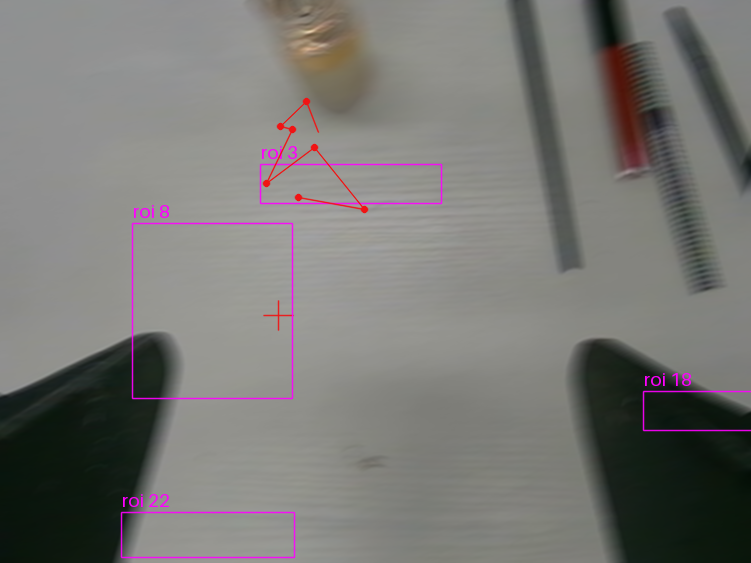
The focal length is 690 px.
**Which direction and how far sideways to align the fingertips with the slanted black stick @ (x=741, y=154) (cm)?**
right by 17.6

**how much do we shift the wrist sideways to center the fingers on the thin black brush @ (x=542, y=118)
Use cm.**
right by 7.8

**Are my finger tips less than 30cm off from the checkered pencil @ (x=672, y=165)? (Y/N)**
Y.

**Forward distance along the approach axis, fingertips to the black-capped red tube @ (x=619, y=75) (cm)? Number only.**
21.0

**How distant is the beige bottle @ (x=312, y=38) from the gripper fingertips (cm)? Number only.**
15.6

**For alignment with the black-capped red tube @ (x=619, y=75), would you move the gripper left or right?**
right

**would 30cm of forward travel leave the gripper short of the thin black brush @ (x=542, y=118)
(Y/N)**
N.

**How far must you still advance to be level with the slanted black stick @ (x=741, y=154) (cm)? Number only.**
18.3

